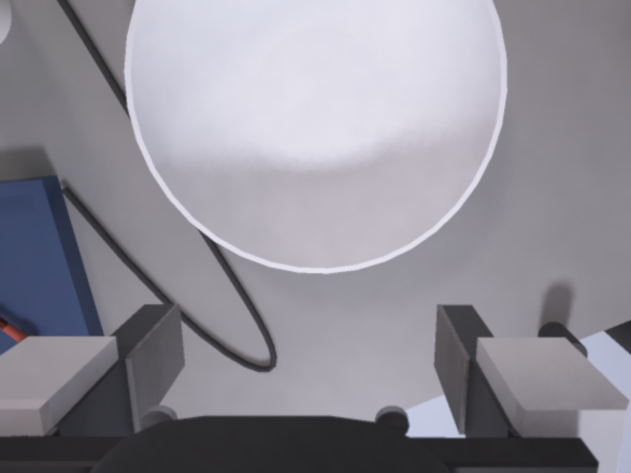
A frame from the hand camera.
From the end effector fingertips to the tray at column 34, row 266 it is 24.8 cm.
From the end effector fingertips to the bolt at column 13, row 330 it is 26.9 cm.
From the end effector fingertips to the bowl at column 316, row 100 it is 16.5 cm.
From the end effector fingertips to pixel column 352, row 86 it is 16.9 cm.
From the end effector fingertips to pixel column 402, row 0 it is 18.8 cm.
